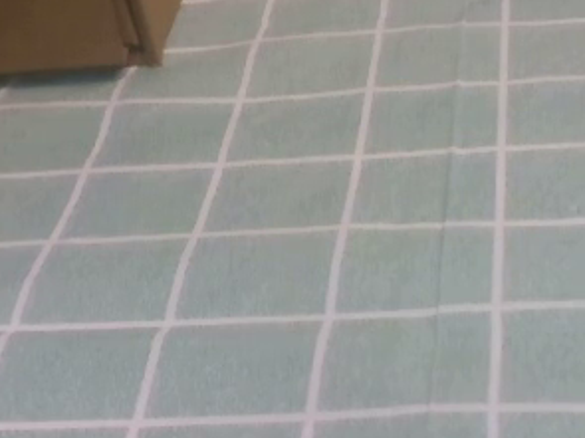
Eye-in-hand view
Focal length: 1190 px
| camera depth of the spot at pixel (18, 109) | 42 cm. |
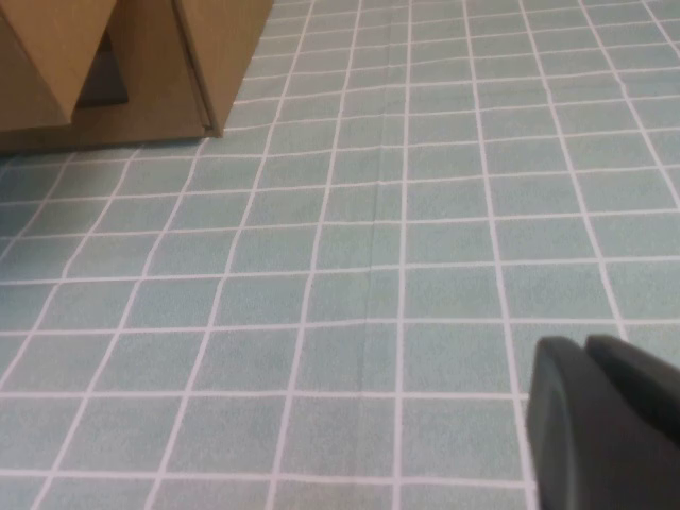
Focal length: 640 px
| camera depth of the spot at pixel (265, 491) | 23 cm. |
